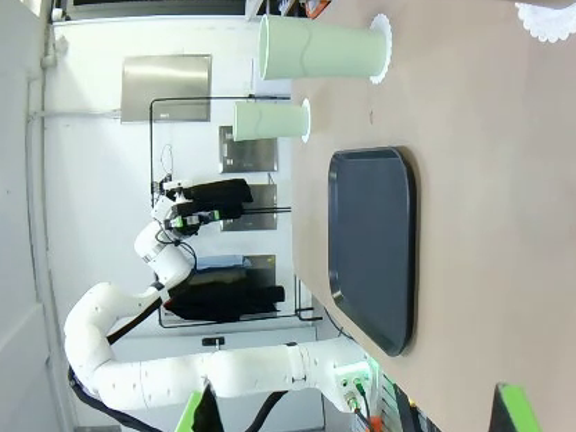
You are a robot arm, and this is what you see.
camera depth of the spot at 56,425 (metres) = 4.06
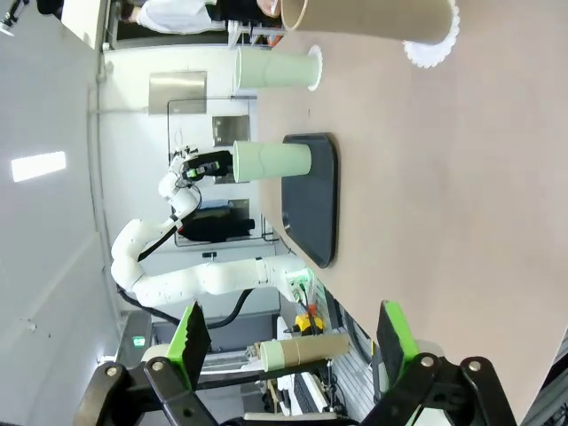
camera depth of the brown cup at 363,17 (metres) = 0.23
